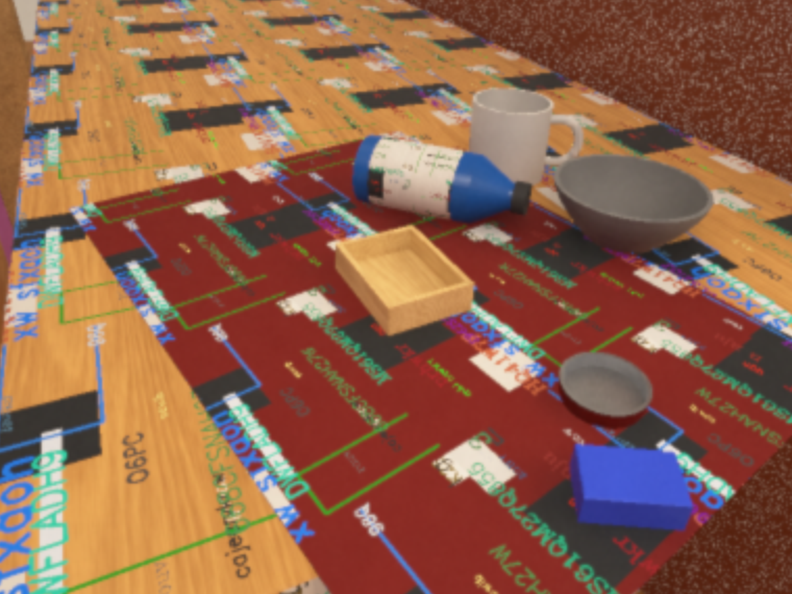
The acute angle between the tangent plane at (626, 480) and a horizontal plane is 0°.
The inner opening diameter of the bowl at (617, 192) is 13.1 cm.
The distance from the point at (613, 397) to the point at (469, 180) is 23.3 cm.
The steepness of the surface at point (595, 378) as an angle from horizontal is 1°.
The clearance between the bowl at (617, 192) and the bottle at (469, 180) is 2.0 cm.
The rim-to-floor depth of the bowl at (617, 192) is 4.9 cm.
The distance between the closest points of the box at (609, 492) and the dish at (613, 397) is 3.1 cm.
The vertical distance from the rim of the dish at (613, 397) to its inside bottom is 1.0 cm.
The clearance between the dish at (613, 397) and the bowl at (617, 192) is 13.4 cm.
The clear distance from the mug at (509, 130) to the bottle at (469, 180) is 4.7 cm.
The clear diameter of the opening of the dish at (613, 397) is 5.3 cm.
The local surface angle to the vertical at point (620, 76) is 0°.
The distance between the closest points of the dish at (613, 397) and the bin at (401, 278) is 9.0 cm.
